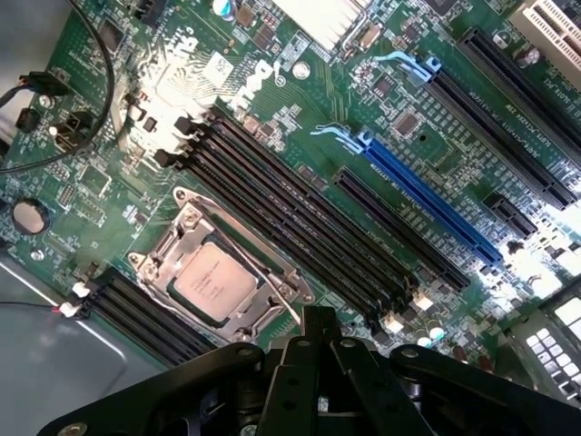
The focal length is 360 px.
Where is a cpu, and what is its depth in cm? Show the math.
Pixel: (211, 284)
Opposite edges: (187, 264), (239, 305)
Size in the image = √((239 − 187)² + (305 − 264)²) = 66 px
True size ≈ 3.9 cm
Distance from the camera = focal length × true size / size in the image = 360 × 3.9 / 66 = 21.3 cm
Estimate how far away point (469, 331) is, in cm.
20.6
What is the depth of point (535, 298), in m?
0.19
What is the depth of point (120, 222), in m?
0.22
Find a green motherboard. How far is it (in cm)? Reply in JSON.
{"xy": [110, 182], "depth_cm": 20.8}
